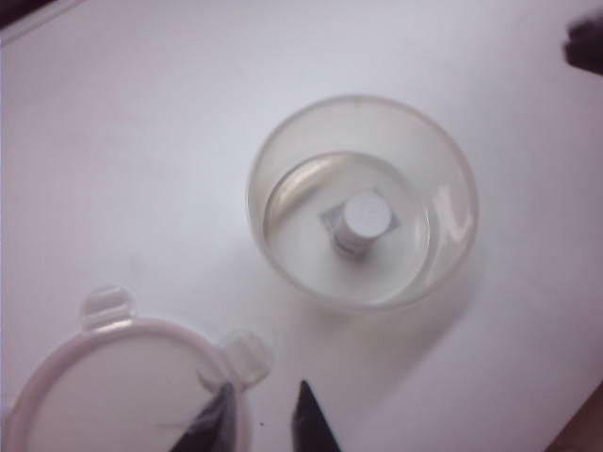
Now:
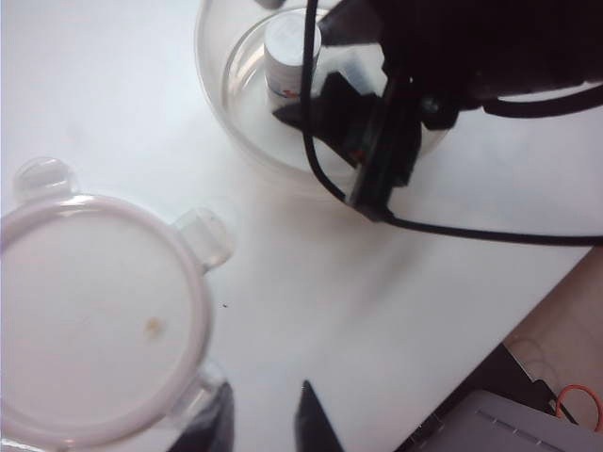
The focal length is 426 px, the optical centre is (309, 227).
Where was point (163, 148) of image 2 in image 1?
[211, 274]
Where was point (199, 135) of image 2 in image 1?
[242, 262]
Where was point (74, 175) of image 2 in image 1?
[133, 301]
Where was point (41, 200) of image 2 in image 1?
[104, 323]
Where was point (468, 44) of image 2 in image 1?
moved
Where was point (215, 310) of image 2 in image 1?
[253, 430]
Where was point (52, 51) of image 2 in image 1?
[123, 194]
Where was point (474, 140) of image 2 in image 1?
[491, 262]
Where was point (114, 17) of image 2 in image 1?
[176, 165]
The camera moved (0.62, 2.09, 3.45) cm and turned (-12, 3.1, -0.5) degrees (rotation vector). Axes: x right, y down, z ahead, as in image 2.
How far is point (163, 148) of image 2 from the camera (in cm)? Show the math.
Match in image 1: (211, 274)
Lens distortion: small
Corrected for the turn = (211, 274) rotated by (12, -3.1, 0.5) degrees = (186, 183)
Parallax in y = 183 - 148 = 35 px
Pixels from centre = 183 - 227 = -44 px
Depth = (focal length * move down - pixels from centre * move ahead) / parallax = (426 * 2.09 - (-44) * 3.45) / 35 = (890.34 - (-151.8)) / 35 = 1042.14 / 35 = 29.8 cm
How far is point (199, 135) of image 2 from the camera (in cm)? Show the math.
Match in image 1: (242, 262)
Lens distortion: small
Corrected for the turn = (242, 262) rotated by (12, -3.1, 0.5) degrees = (218, 172)
Parallax in y = 172 - 135 = 37 px
Pixels from centre = 172 - 227 = -55 px
Depth = (focal length * move down - pixels from centre * move ahead) / parallax = (426 * 2.09 - (-55) * 3.45) / 37 = (890.34 - (-189.75)) / 37 = 1080.09 / 37 = 29.2 cm
